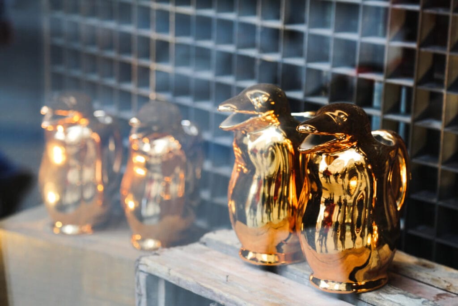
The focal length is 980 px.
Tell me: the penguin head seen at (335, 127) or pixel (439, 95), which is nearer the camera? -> It's the penguin head seen at (335, 127).
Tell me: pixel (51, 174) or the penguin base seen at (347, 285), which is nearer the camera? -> It's the penguin base seen at (347, 285).
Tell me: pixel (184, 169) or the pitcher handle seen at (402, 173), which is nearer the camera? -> It's the pitcher handle seen at (402, 173).
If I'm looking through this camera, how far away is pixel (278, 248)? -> The camera is 119.8 centimetres from pixel (278, 248).
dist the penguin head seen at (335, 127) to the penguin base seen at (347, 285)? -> They're about 18.6 centimetres apart.
